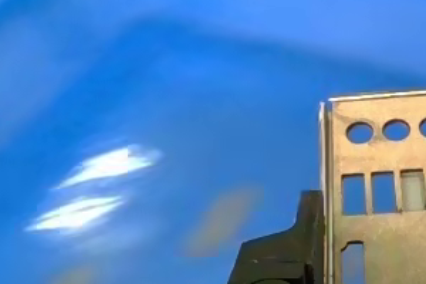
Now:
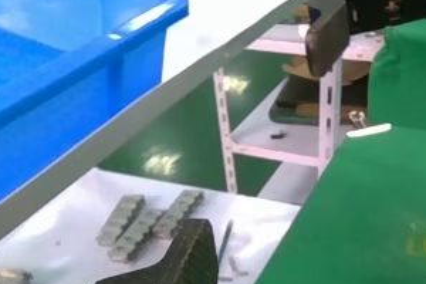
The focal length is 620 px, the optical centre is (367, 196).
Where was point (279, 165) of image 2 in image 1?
out of view
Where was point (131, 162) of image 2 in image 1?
hidden
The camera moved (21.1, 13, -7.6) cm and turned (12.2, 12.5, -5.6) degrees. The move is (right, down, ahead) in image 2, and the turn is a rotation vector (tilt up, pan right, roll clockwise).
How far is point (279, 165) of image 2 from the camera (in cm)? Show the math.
Same point in image 1: out of view, so can't triangulate
Depth by eye ≈ 222.2 cm
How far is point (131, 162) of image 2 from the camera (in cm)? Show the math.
Same point in image 1: hidden, so can't triangulate
Depth by eye ≈ 220.7 cm
